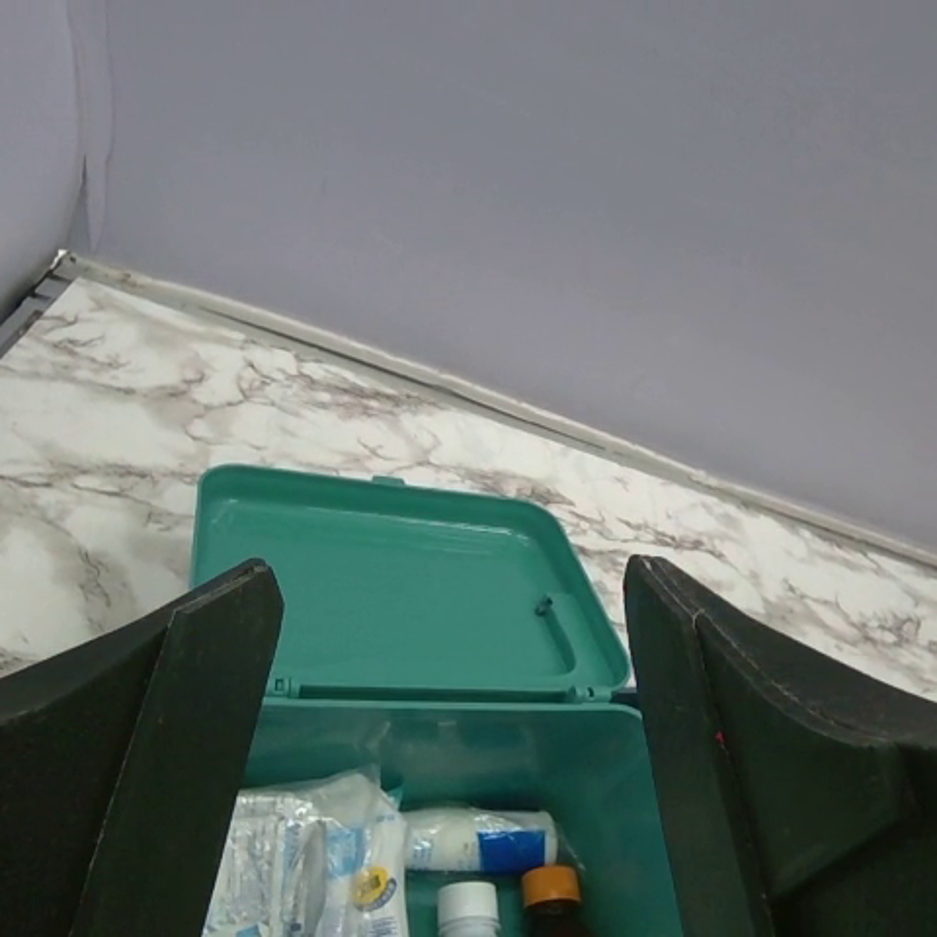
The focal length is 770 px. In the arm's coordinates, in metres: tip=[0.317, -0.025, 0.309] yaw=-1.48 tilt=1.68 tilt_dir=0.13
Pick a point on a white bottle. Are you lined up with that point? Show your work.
White bottle: pixel (469, 902)
Spot straight below the gripper: (268, 917)
Error right in the image ~ 0.095 m
Error up in the image ~ 0.027 m
Image right, in the arm's axes = (cos(yaw), sin(yaw)) = (cos(-1.48), sin(-1.48)) = (0.091, -0.996)
Image up, in the arm's axes = (-sin(yaw), cos(yaw)) = (0.996, 0.091)
Move = error right * image right + error up * image up = 0.095 * (0.091, -0.996) + 0.027 * (0.996, 0.091) = (0.036, -0.092) m
New position = tip + move = (0.317, -0.025) + (0.036, -0.092) = (0.353, -0.117) m
Distance to move = sqrt(0.036**2 + (-0.092)**2) = 0.099 m
Lined up (within 0.02 m)? 0.099 >= 0.02, so no
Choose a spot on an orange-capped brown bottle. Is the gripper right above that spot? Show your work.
Orange-capped brown bottle: pixel (551, 887)
Spot straight below the gripper: (268, 917)
Error right in the image ~ 0.139 m
Error up in the image ~ 0.040 m
Image right, in the arm's axes = (cos(yaw), sin(yaw)) = (cos(-1.48), sin(-1.48)) = (0.091, -0.996)
Image up, in the arm's axes = (-sin(yaw), cos(yaw)) = (0.996, 0.091)
Move = error right * image right + error up * image up = 0.139 * (0.091, -0.996) + 0.040 * (0.996, 0.091) = (0.052, -0.135) m
New position = tip + move = (0.317, -0.025) + (0.052, -0.135) = (0.369, -0.160) m
Distance to move = sqrt(0.052**2 + (-0.135)**2) = 0.145 m
Lined up (within 0.02 m)? 0.145 >= 0.02, so no
